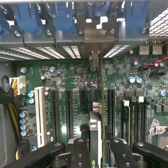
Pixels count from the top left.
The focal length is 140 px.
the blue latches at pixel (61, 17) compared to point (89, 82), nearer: The blue latches at pixel (61, 17).
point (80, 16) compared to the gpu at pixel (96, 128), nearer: Point (80, 16).
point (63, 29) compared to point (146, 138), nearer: Point (63, 29).
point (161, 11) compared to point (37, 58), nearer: Point (161, 11).
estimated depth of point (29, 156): 0.08 metres.
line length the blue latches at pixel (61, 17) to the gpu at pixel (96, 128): 0.10 metres.
